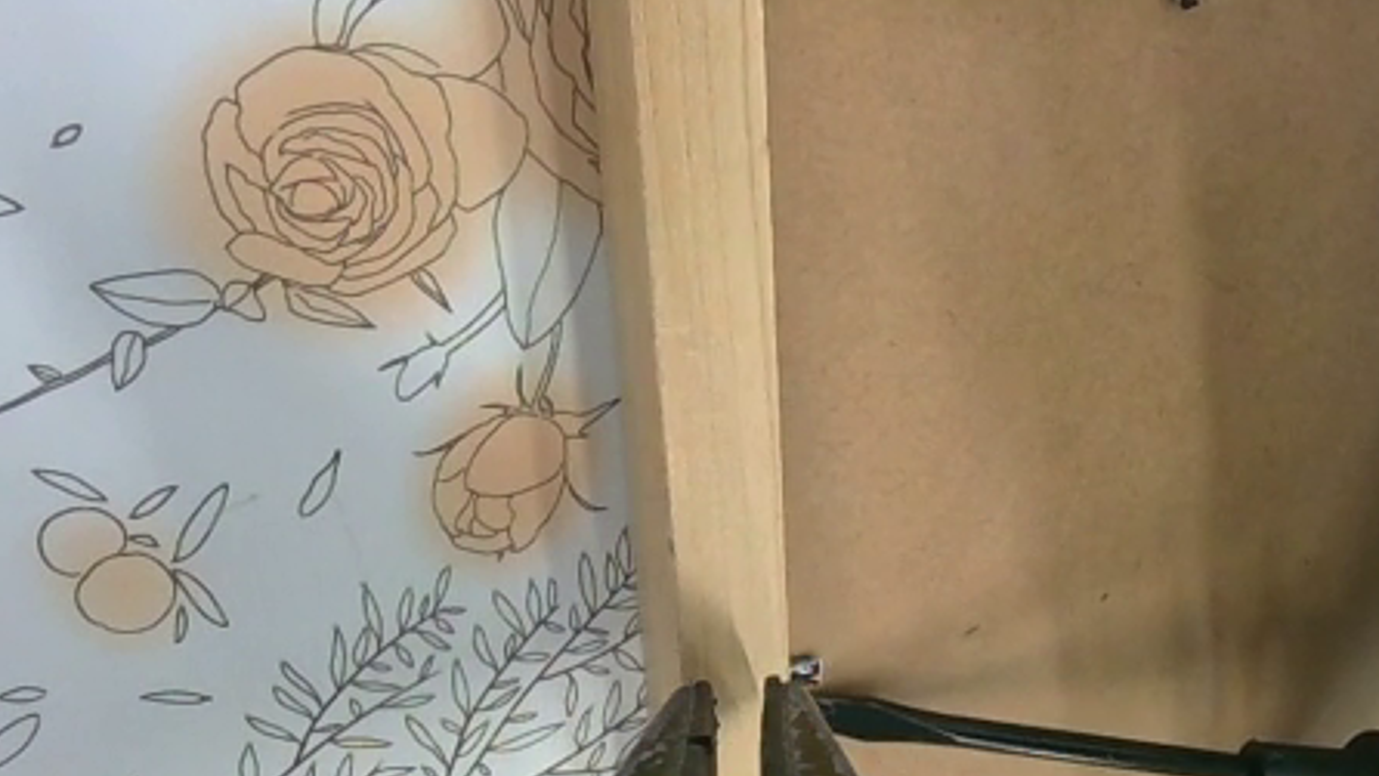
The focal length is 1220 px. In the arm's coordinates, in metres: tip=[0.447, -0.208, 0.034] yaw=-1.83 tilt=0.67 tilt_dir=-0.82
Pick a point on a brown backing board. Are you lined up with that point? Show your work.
Brown backing board: pixel (1204, 323)
Spot straight below the gripper: (684, 668)
Offset right in the picture: about 0.081 m
Offset up in the picture: about 0.043 m
Picture right, in the arm's axes = (cos(yaw), sin(yaw)) = (cos(-1.83), sin(-1.83)) = (-0.256, -0.967)
Picture up, in the arm's axes = (-sin(yaw), cos(yaw)) = (0.967, -0.256)
Move = offset right * picture right + offset up * picture up = 0.081 * (-0.256, -0.967) + 0.043 * (0.967, -0.256) = (0.021, -0.089) m
New position = tip + move = (0.447, -0.208) + (0.021, -0.089) = (0.468, -0.297) m
Length of the move = sqrt(0.021^2 + (-0.089)^2) = 0.091 m
Lined up (within 0.02 m)? 0.091 >= 0.02, so no
